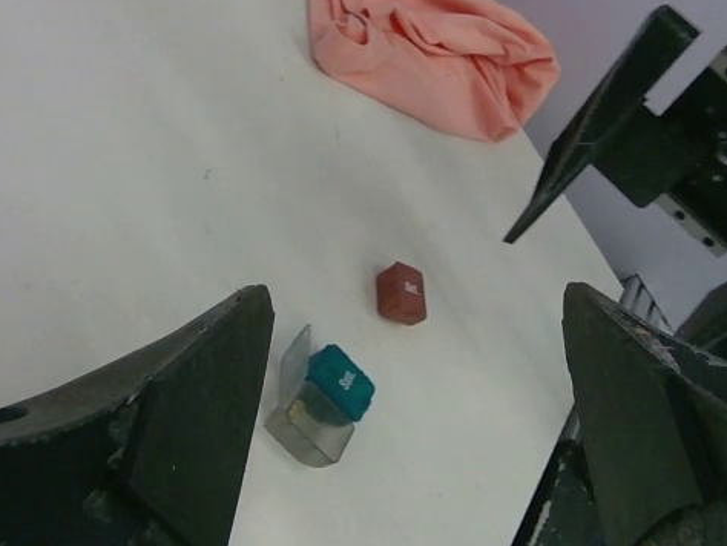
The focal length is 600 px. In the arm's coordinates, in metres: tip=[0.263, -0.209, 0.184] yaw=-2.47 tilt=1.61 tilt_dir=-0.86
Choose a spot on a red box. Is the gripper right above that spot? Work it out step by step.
Red box: at (402, 304)
Spot straight below the gripper: (113, 474)
Error right in the image: about 0.139 m
Error up in the image: about 0.138 m
Image right, in the arm's axes = (cos(yaw), sin(yaw)) = (cos(-2.47), sin(-2.47)) = (-0.783, -0.622)
Image up, in the arm's axes = (-sin(yaw), cos(yaw)) = (0.622, -0.783)
Move = error right * image right + error up * image up = 0.139 * (-0.783, -0.622) + 0.138 * (0.622, -0.783) = (-0.023, -0.195) m
New position = tip + move = (0.263, -0.209) + (-0.023, -0.195) = (0.240, -0.404) m
Length of the move = sqrt((-0.023)^2 + (-0.195)^2) = 0.196 m
Lined up (within 0.02 m)? 0.196 >= 0.02, so no
